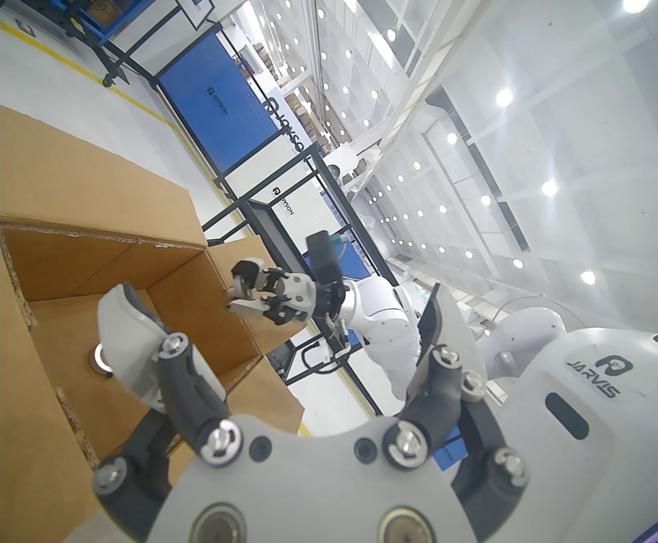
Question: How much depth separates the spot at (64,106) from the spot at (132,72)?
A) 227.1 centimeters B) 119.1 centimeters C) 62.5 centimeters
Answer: B

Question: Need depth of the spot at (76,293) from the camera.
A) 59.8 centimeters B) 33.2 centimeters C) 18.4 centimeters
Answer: B

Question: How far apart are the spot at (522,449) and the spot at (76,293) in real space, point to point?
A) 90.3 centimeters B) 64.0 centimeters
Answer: B

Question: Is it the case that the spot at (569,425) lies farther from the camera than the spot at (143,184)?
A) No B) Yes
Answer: A

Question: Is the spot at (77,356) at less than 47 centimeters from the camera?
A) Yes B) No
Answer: A

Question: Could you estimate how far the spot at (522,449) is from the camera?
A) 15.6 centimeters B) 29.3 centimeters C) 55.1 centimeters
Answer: B

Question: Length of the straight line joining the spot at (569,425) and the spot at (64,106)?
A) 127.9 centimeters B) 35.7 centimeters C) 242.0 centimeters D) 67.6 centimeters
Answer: C

